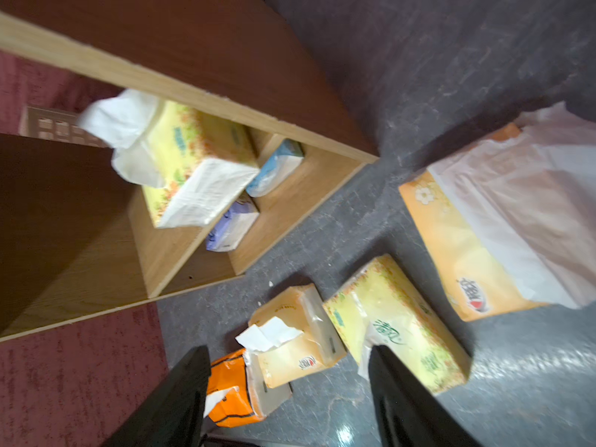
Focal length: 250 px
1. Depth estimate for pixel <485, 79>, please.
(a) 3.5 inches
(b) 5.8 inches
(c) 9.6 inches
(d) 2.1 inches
(c) 9.6 inches
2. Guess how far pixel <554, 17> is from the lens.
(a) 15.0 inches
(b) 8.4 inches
(b) 8.4 inches
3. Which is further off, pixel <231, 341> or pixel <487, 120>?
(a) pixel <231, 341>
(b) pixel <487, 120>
(a) pixel <231, 341>
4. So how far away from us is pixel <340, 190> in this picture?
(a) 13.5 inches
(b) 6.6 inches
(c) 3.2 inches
(a) 13.5 inches
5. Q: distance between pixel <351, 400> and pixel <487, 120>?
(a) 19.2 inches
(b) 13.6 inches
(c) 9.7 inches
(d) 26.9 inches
(b) 13.6 inches
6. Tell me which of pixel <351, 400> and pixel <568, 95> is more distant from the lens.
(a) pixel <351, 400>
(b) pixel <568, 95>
(a) pixel <351, 400>
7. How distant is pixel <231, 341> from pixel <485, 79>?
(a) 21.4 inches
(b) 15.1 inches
(a) 21.4 inches
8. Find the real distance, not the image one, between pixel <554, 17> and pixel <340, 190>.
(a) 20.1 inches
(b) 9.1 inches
(b) 9.1 inches
